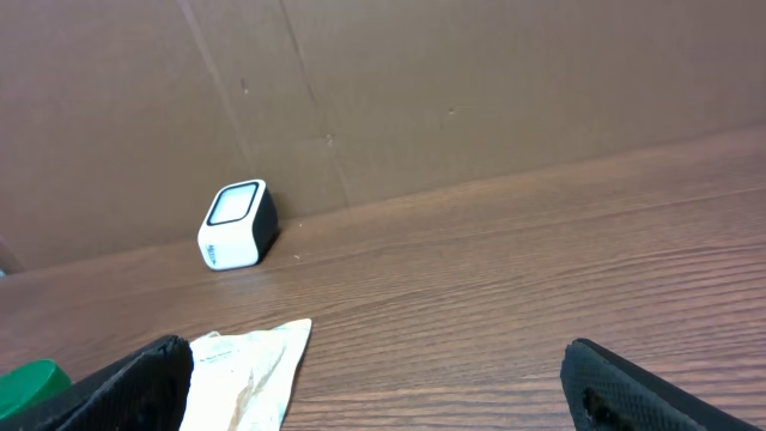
the green-lidded jar at (38, 381) sideways distance from gripper (cm; positive means right): -26.2
required vertical TCP shift to the green-lidded jar at (38, 381), wrist frame (cm; positive means down): 16.8
remaining fingertip advance to the green-lidded jar at (38, 381) (cm): 14.2
